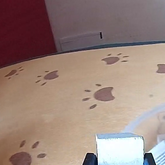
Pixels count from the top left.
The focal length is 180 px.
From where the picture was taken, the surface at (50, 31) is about 1.61 metres away.
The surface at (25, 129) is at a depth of 0.29 metres.
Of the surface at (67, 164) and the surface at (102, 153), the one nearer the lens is the surface at (102, 153).
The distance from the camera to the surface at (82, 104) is 0.31 metres.
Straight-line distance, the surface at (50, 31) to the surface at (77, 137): 1.50 metres.
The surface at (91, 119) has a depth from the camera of 0.27 metres.
